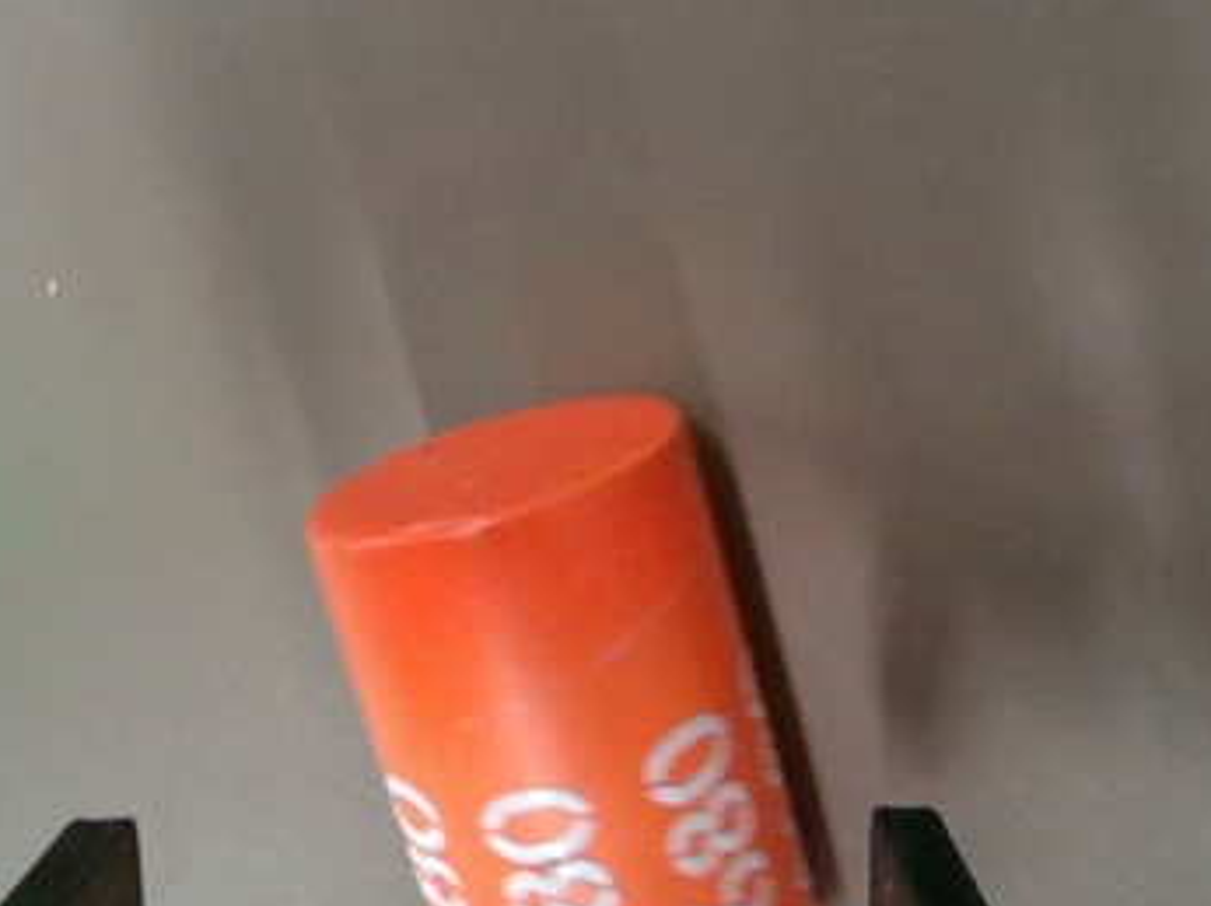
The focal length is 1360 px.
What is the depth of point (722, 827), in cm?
14.1
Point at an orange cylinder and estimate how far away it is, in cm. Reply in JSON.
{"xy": [575, 830], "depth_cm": 13.6}
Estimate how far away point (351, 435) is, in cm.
20.0
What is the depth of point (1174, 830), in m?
0.151
